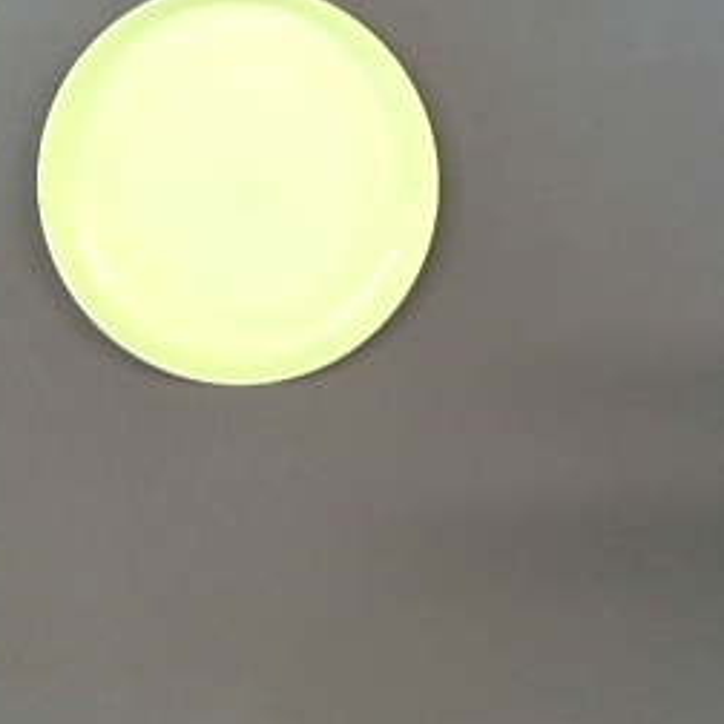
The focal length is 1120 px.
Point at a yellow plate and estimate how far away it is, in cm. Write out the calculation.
Location: (239, 176)
Edges: (38, 182), (438, 182)
Apparent size = 438 - 38 = 400 px
True size ≈ 18.7 cm
Distance = focal length · true size / apparent size = 1120 · 18.7 / 400 = 52.4 cm
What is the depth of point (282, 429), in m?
0.560
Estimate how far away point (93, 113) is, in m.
0.514
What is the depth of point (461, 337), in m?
0.551
